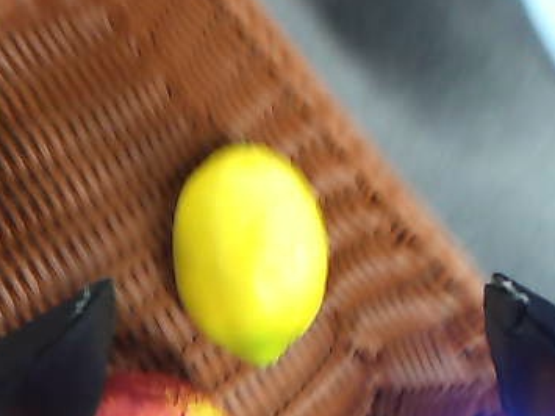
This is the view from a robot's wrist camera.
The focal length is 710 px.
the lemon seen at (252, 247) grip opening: 57mm
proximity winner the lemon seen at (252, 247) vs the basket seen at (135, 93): the lemon
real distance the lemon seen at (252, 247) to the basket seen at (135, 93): 107mm
